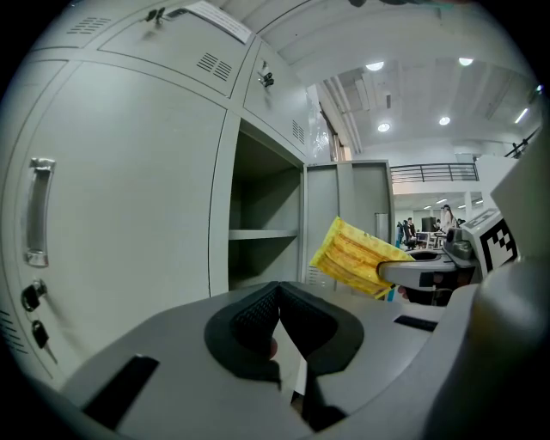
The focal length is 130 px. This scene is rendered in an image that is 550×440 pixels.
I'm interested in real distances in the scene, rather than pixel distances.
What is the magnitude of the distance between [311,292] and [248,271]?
571 millimetres

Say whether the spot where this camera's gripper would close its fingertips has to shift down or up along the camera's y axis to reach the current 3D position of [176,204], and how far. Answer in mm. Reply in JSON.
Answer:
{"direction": "up", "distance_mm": 71}

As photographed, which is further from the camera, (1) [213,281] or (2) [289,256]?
(2) [289,256]

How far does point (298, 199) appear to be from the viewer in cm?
43.4

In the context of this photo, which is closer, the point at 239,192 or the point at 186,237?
the point at 186,237

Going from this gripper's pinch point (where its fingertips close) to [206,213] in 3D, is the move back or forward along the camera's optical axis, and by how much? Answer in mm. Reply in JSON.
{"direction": "forward", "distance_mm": 52}

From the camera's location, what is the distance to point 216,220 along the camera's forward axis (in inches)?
6.79

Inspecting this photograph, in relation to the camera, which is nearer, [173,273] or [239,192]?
[173,273]

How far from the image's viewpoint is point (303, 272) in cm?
37.5

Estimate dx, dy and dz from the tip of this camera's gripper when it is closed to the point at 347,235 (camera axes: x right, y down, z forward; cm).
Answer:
(8.5, -3.2, 4.6)

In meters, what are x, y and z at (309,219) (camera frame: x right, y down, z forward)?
(0.100, 0.000, 0.380)

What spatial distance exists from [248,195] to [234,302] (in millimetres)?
590

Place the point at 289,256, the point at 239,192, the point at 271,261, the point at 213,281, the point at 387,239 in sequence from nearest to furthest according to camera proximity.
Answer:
the point at 213,281, the point at 387,239, the point at 289,256, the point at 271,261, the point at 239,192

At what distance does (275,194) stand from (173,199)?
0.411 meters

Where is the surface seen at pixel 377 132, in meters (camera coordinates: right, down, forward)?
(4.445, -3.816, 4.181)

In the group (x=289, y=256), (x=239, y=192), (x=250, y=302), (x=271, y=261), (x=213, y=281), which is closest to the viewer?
(x=250, y=302)

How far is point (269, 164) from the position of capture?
1.359 feet

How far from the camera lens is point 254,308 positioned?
0.073 meters

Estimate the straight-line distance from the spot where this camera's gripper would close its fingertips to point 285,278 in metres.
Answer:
0.386

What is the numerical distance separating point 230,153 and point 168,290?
212mm

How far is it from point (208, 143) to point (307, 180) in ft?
0.974

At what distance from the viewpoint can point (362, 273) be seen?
15.3cm

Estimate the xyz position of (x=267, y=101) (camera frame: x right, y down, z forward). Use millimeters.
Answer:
(-21, -286, 250)

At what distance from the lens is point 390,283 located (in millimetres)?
134

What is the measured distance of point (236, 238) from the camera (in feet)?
0.844

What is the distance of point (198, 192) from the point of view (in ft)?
0.499

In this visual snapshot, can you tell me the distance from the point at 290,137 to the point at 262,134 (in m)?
0.114
